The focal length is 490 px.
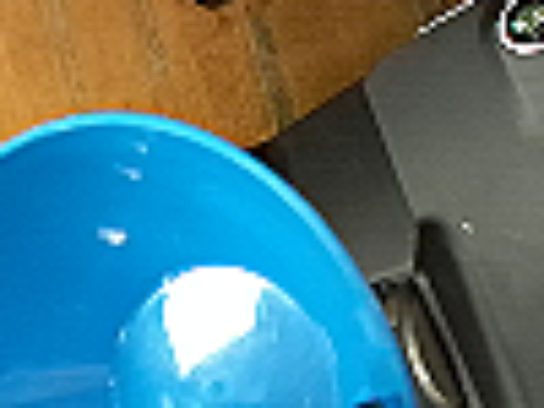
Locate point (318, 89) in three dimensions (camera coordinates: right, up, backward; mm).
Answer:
(84, 206, -880)

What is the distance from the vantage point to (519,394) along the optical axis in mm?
423

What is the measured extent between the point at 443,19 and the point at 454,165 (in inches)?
5.70

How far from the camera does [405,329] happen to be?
44.1 cm

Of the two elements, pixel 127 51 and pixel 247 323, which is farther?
pixel 127 51

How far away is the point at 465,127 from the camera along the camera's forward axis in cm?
45.4

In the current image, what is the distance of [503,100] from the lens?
0.430 m

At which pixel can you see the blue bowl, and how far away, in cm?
(127, 318), 19.2 cm

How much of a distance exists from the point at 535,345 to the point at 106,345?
0.377 meters

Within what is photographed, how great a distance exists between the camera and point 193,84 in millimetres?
1079

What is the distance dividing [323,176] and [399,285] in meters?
0.191

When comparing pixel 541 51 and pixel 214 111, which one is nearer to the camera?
pixel 541 51

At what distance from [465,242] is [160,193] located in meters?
0.367

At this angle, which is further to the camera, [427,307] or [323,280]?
[427,307]

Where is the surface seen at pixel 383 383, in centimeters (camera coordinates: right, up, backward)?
(2.6, -4.2, -11.4)

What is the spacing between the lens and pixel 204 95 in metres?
1.061

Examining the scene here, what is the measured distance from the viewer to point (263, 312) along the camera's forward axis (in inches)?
6.73

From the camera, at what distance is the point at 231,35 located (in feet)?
3.263
